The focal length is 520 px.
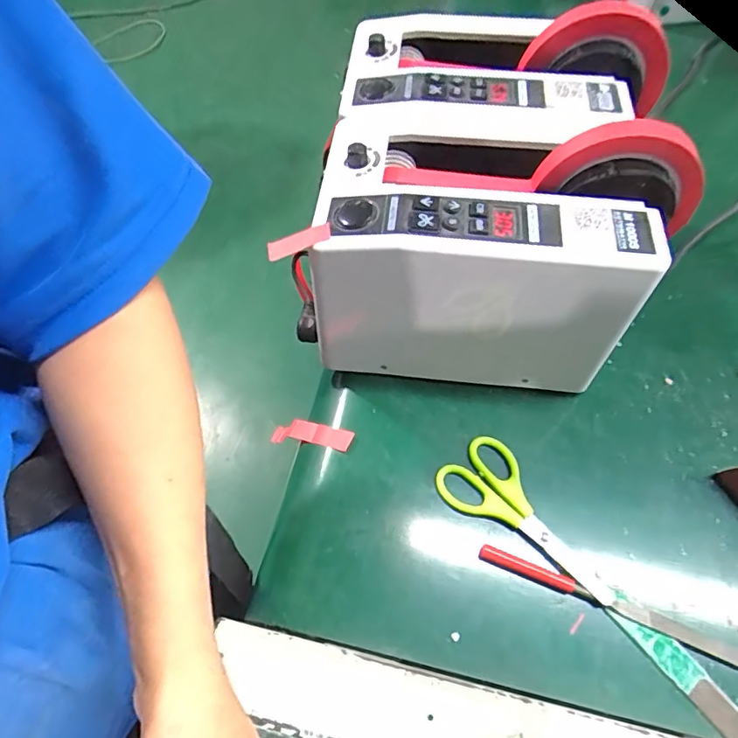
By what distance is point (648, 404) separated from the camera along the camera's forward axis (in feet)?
1.329

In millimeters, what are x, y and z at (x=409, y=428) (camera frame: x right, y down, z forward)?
(31, 45, 395)

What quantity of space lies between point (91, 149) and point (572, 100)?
0.323m

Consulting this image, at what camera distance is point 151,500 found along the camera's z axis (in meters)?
0.229

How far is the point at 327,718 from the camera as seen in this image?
0.300 metres

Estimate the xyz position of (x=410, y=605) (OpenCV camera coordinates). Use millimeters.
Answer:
(27, 152, 334)

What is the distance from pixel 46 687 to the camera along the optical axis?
0.251 meters

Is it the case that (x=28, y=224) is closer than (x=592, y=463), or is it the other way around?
(x=28, y=224)

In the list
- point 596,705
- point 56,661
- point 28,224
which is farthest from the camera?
point 596,705

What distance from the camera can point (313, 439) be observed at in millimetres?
405

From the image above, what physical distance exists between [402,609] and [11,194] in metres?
0.301

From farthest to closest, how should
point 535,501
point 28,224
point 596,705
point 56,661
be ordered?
1. point 535,501
2. point 596,705
3. point 56,661
4. point 28,224

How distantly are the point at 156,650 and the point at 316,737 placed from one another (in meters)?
0.135

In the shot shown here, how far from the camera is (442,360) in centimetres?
38.7

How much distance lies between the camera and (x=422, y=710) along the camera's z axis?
0.991ft

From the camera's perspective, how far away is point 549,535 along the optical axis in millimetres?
350

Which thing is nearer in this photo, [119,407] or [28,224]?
[28,224]

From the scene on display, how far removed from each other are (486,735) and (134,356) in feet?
0.921

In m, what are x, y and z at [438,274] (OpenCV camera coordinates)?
(0.042, -0.057, 0.311)

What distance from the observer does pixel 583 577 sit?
33.7 cm

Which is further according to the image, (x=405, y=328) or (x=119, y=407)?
(x=405, y=328)

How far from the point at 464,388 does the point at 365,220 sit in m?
0.170

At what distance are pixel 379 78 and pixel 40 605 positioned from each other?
0.401m
